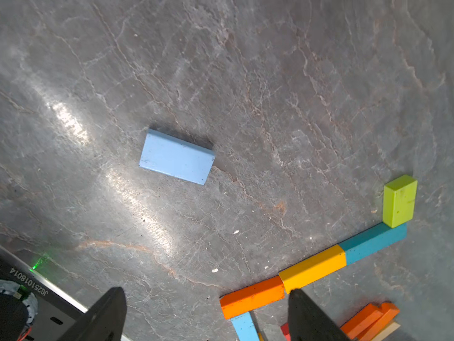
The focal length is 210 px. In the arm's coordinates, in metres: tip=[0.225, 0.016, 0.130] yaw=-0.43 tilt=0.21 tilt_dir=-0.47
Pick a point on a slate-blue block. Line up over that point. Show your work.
Slate-blue block: pixel (171, 157)
Spot straight below the gripper: (177, 178)
Offset right in the image ≈ -0.004 m
Offset up in the image ≈ 0.026 m
Image right, in the arm's axes = (cos(yaw), sin(yaw)) = (cos(-0.43), sin(-0.43)) = (0.909, -0.417)
Image up, in the arm's axes = (-sin(yaw), cos(yaw)) = (0.417, 0.909)
Move = offset right × image right + offset up × image up = -0.004 × (0.909, -0.417) + 0.026 × (0.417, 0.909) = (0.007, 0.025) m
New position = tip + move = (0.225, 0.016) + (0.007, 0.025) = (0.232, 0.041) m
Length of the move = √(0.007² + 0.025²) = 0.026 m
Lined up already (within 0.02 m)? 0.026 ≥ 0.02, so no
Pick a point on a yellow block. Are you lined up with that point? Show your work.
Yellow block: pixel (323, 263)
Spot straight below the gripper: (177, 178)
Offset right in the image ≈ 0.183 m
Offset up in the image ≈ -0.130 m
Image right, in the arm's axes = (cos(yaw), sin(yaw)) = (cos(-0.43), sin(-0.43)) = (0.909, -0.417)
Image up, in the arm's axes = (-sin(yaw), cos(yaw)) = (0.417, 0.909)
Move = offset right × image right + offset up × image up = 0.183 × (0.909, -0.417) + (-0.130) × (0.417, 0.909) = (0.112, -0.194) m
New position = tip + move = (0.225, 0.016) + (0.112, -0.194) = (0.337, -0.178) m
Length of the move = √(0.112² + (-0.194)²) = 0.224 m
Lined up (within 0.02 m)? 0.224 ≥ 0.02, so no
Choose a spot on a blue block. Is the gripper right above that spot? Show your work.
Blue block: pixel (242, 322)
Spot straight below the gripper: (177, 178)
Offset right in the image ≈ 0.076 m
Offset up in the image ≈ -0.217 m
Image right, in the arm's axes = (cos(yaw), sin(yaw)) = (cos(-0.43), sin(-0.43)) = (0.909, -0.417)
Image up, in the arm's axes = (-sin(yaw), cos(yaw)) = (0.417, 0.909)
Move = offset right × image right + offset up × image up = 0.076 × (0.909, -0.417) + (-0.217) × (0.417, 0.909) = (-0.021, -0.229) m
New position = tip + move = (0.225, 0.016) + (-0.021, -0.229) = (0.204, -0.213) m
Length of the move = √((-0.021)² + (-0.229)²) = 0.230 m
Lined up (within 0.02 m)? 0.230 ≥ 0.02, so no
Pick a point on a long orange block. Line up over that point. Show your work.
Long orange block: pixel (259, 294)
Spot straight below the gripper: (177, 178)
Offset right in the image ≈ 0.096 m
Offset up in the image ≈ -0.166 m
Image right, in the arm's axes = (cos(yaw), sin(yaw)) = (cos(-0.43), sin(-0.43)) = (0.909, -0.417)
Image up, in the arm's axes = (-sin(yaw), cos(yaw)) = (0.417, 0.909)
Move = offset right × image right + offset up × image up = 0.096 × (0.909, -0.417) + (-0.166) × (0.417, 0.909) = (0.018, -0.191) m
New position = tip + move = (0.225, 0.016) + (0.018, -0.191) = (0.243, -0.175) m
Length of the move = √(0.018² + (-0.191)²) = 0.192 m
Lined up already (within 0.02 m)? 0.192 ≥ 0.02, so no
